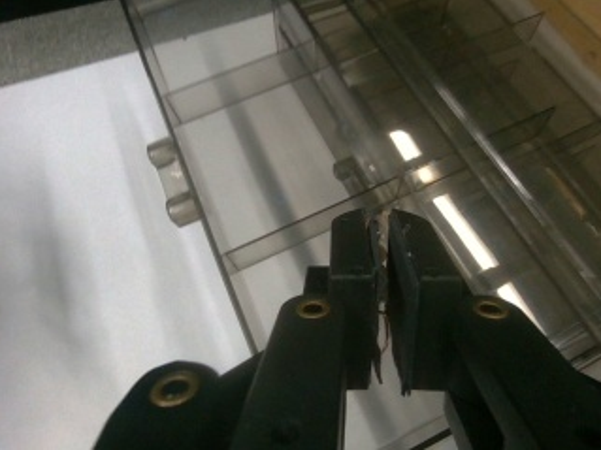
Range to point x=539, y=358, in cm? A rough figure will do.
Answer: 6 cm
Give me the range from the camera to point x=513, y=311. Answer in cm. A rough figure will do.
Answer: 7 cm
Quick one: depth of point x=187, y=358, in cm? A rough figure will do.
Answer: 20 cm
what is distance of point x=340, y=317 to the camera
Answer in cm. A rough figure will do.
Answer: 7 cm
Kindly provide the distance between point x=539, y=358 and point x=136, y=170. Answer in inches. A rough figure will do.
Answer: 9 in
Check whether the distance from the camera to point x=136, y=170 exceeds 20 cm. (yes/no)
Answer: Yes
